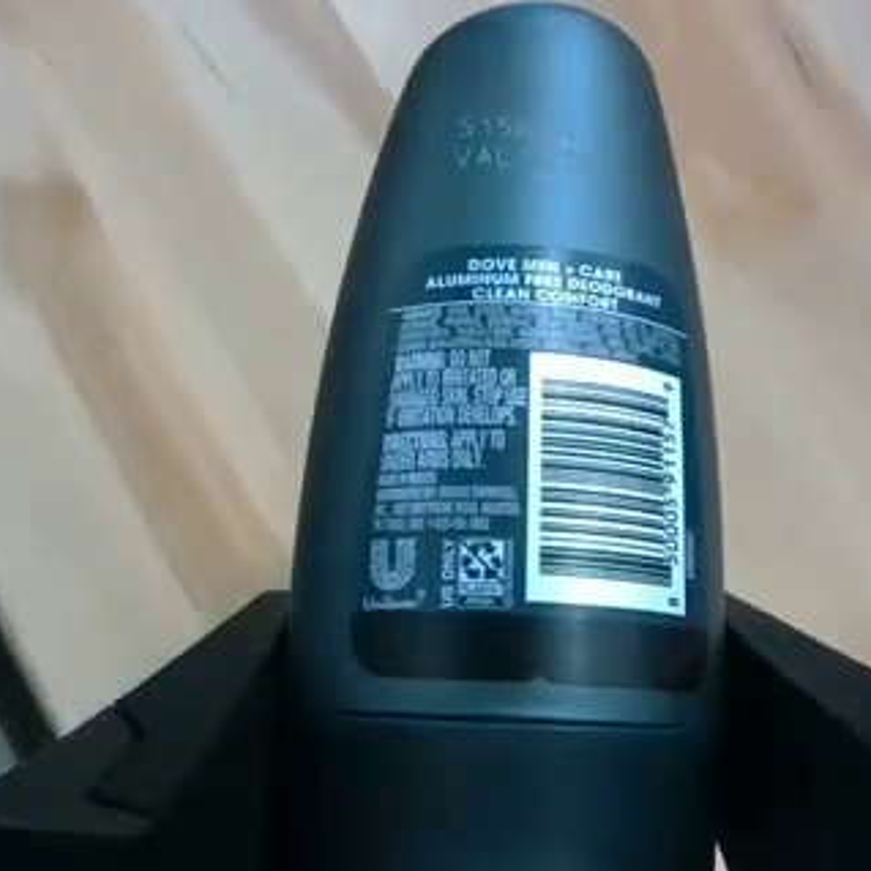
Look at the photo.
* **gripper opening for the label near x=528, y=509:** 0.027 m
* **the label near x=528, y=509 distance from lens:** 0.074 m
